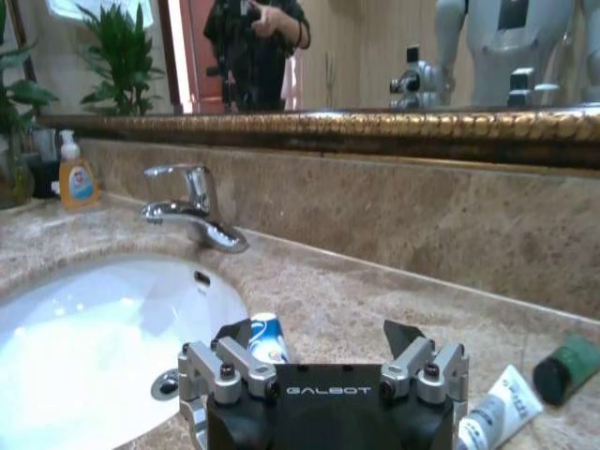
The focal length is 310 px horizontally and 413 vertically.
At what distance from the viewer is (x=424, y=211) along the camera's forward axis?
0.423 meters

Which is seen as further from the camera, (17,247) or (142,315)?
(17,247)

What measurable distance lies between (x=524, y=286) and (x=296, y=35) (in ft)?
4.065

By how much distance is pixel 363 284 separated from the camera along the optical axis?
1.432 feet

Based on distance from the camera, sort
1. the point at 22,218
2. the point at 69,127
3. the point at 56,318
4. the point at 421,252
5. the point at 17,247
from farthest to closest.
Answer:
the point at 69,127, the point at 22,218, the point at 17,247, the point at 56,318, the point at 421,252

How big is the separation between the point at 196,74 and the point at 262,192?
1.833 meters

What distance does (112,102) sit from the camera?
1047 millimetres

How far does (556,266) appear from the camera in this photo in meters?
0.349

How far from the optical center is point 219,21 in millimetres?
1433

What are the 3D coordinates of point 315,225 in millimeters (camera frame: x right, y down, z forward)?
(22, -6, 528)

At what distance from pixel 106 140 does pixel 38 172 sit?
0.238m

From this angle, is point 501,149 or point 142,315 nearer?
point 501,149

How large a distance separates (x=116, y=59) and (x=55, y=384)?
0.990 m

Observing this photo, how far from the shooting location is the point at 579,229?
1.094 ft

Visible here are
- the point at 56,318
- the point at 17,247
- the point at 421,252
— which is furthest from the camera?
the point at 17,247

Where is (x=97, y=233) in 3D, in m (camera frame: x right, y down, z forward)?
(-0.469, 0.006, 0.690)

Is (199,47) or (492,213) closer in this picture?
(492,213)

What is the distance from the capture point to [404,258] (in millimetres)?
449

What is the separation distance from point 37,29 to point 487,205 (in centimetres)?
169.2

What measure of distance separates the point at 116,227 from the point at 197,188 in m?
0.310

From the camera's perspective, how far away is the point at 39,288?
0.564 meters

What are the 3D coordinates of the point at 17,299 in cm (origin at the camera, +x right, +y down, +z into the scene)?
(-50.0, 9.1, 53.1)

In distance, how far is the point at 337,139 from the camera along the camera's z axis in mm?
476
